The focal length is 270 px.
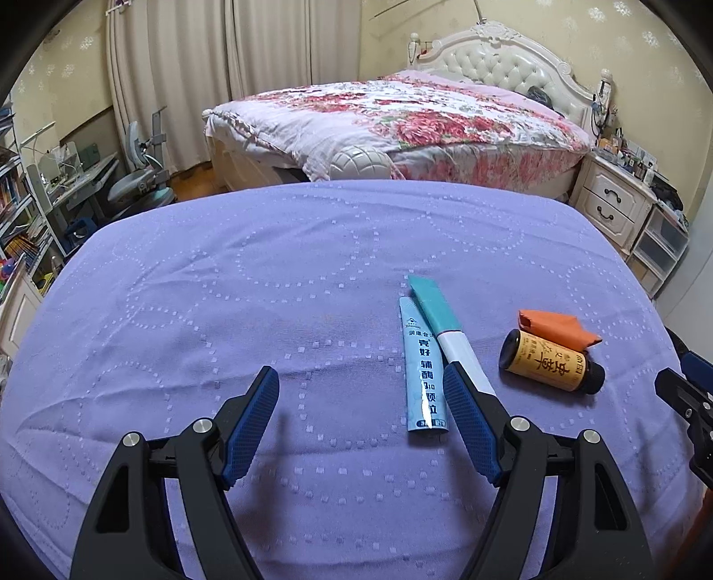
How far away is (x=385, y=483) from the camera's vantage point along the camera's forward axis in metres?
0.101

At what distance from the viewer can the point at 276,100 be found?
2.688ft

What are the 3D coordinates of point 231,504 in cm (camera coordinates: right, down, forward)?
(-6.0, 9.5, 8.9)

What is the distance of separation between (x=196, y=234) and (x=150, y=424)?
18.8 cm

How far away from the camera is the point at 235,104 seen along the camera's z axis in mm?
887

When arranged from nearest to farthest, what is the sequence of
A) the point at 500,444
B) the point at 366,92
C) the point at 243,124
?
the point at 500,444
the point at 243,124
the point at 366,92

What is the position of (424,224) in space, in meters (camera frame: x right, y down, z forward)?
(0.056, -0.066, 0.228)

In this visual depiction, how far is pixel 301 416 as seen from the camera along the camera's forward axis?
12.3 cm

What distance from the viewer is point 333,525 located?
87 millimetres

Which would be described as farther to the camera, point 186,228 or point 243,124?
point 243,124

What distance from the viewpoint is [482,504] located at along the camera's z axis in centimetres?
9.0

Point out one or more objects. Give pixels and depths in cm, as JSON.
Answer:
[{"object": "purple cloth", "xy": [268, 290], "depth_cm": 17.9}, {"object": "small brown bottle", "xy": [551, 362], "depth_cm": 11.6}, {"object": "orange wrapper", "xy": [555, 326], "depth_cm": 13.3}]

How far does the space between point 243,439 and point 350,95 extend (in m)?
1.108

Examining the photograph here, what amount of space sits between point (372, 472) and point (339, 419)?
30mm

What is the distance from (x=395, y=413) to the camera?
12.4 centimetres

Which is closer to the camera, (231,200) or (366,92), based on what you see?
(231,200)

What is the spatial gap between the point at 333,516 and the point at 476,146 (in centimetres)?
67.4

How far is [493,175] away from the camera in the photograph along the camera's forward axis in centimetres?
61.2
